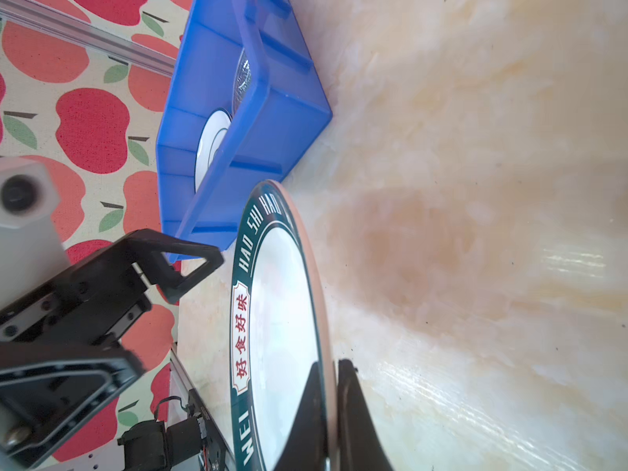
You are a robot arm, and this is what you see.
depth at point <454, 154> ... 18 centimeters
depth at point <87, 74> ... 64 centimeters
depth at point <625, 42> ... 12 centimeters
